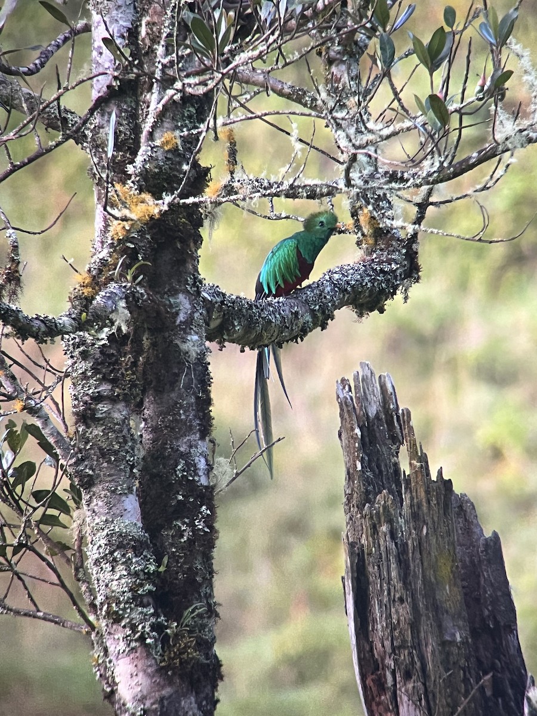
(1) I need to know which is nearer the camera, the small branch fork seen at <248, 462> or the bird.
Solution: the small branch fork
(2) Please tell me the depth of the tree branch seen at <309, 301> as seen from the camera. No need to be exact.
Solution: 7 feet
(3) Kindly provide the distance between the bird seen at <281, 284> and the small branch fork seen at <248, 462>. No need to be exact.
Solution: 2 feet
